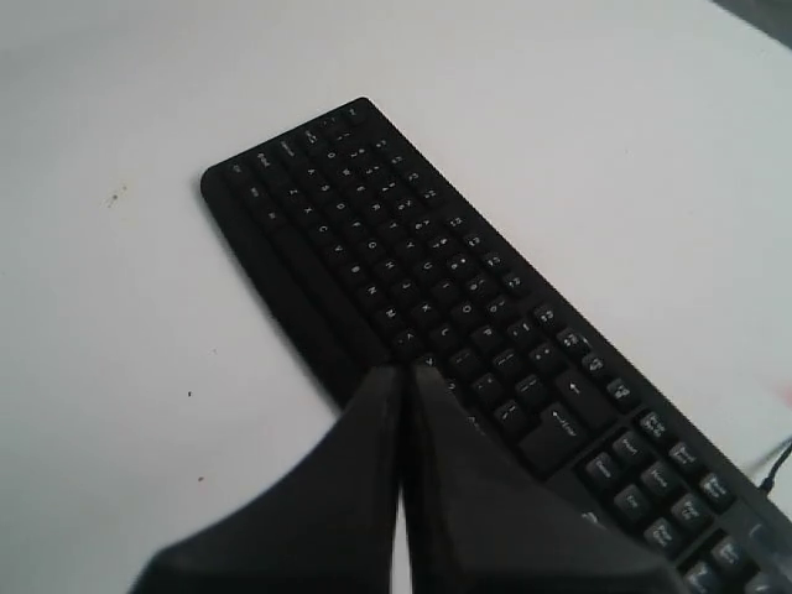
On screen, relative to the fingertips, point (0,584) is lower.
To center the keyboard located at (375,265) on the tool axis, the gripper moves 1.1 cm left and 5.4 cm down.
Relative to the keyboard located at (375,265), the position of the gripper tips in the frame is lower.
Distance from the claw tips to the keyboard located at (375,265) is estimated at 25.9 cm.
